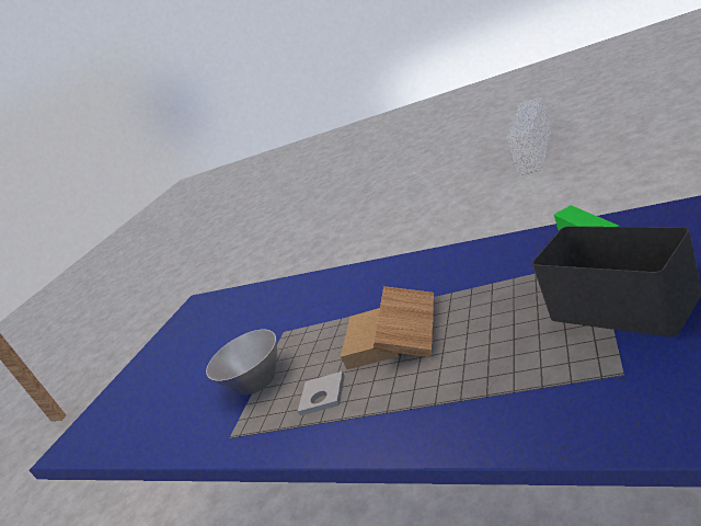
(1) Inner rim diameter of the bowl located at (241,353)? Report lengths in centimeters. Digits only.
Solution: 13.2
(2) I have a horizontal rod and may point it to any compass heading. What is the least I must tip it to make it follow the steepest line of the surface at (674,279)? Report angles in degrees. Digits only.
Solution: 90
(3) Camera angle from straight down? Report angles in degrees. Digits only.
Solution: 66
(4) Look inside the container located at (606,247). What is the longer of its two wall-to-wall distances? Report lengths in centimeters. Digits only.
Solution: 17.4
